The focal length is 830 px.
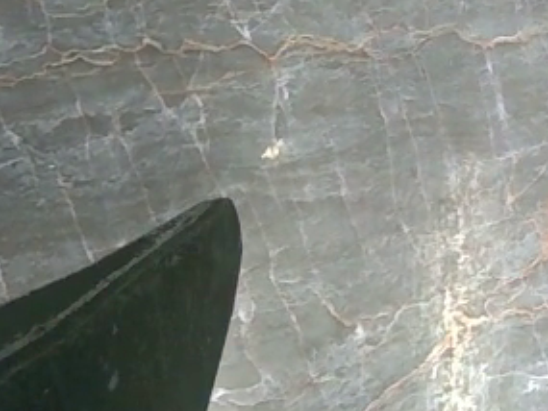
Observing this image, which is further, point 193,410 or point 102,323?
point 193,410

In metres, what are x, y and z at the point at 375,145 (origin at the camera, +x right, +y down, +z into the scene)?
(0.030, -0.018, 0.247)

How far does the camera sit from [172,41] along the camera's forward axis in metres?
0.223

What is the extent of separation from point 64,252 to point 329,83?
0.082m

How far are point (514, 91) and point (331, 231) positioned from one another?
0.266ft

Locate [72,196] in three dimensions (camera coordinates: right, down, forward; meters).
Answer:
(-0.046, -0.003, 0.216)

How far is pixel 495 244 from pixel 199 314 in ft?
0.497

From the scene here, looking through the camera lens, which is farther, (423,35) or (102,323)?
(423,35)

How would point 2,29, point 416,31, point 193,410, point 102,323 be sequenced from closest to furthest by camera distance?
1. point 102,323
2. point 193,410
3. point 2,29
4. point 416,31

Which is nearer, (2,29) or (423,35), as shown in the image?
(2,29)

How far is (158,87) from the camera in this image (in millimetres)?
222

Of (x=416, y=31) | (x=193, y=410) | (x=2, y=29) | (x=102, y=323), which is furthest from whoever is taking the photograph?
(x=416, y=31)

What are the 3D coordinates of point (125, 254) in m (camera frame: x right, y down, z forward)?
(-0.020, 0.007, 0.126)

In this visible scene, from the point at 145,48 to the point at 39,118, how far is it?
30 millimetres

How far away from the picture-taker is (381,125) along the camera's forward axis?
0.248 m

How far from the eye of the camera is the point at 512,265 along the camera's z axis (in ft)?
0.883

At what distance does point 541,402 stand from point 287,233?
11.1 cm

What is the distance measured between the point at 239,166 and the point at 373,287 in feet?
0.179

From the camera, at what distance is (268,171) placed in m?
0.235

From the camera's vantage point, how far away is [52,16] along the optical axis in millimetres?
212

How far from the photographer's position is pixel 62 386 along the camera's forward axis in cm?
9.8

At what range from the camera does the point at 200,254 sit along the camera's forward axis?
13.7 centimetres

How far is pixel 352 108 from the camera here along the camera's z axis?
0.802 ft
